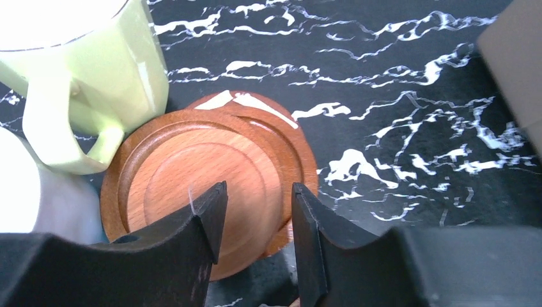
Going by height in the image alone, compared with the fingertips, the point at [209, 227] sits lower.
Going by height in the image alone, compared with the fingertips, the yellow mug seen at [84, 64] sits higher.
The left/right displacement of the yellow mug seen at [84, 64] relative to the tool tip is 2.8 in to the left.
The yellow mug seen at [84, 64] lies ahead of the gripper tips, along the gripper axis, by 0.9 in.
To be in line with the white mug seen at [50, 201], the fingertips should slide 3.2 in to the left.
